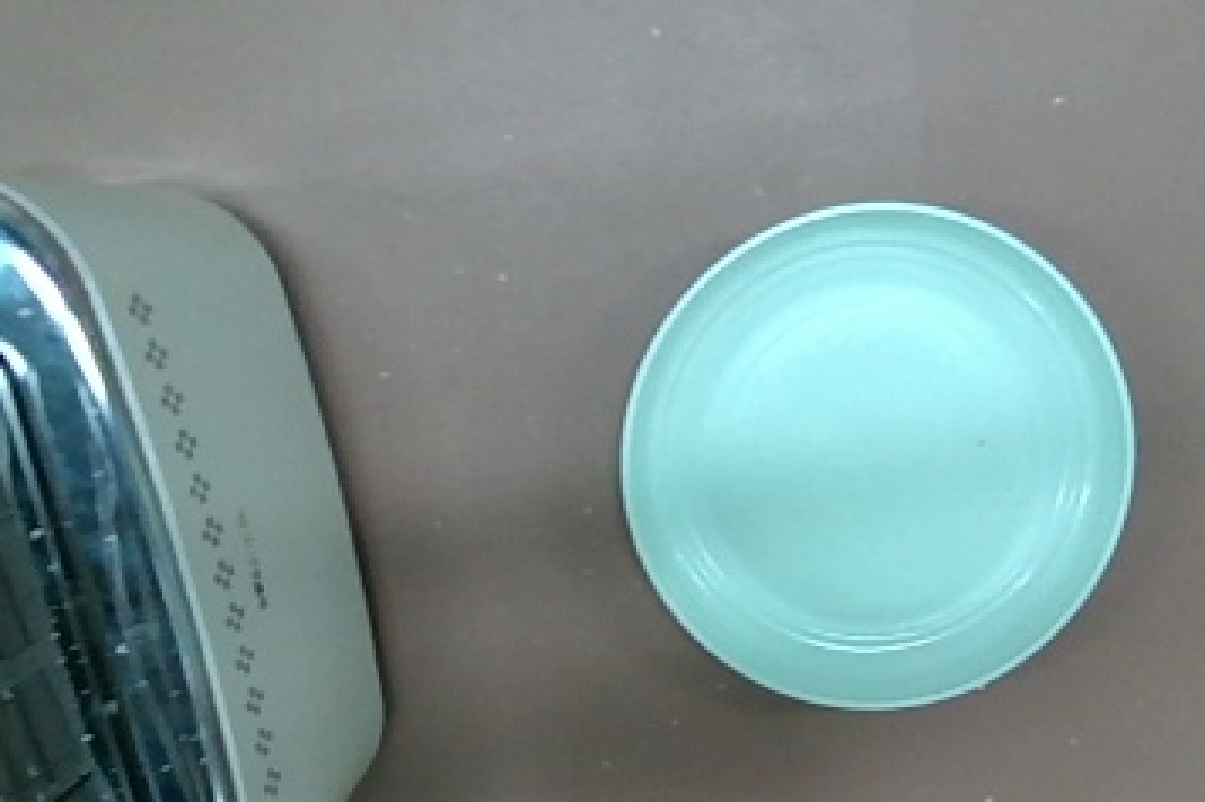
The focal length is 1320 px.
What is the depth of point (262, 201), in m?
0.503
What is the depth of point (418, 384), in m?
0.520
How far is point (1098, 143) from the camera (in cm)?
50.8
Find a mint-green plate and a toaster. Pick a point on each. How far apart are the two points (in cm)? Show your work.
Mint-green plate: at (878, 414), depth ≈ 52.2 cm
Toaster: at (35, 397), depth ≈ 33.6 cm
Offset in the image plane ≈ 23.7 cm
Depth offset = 52.2 - 33.6 = 18.6 cm
Total distance = √(offset in the image plane² + depth offset²) = √(23.7² + 18.6²) = 30.1 cm
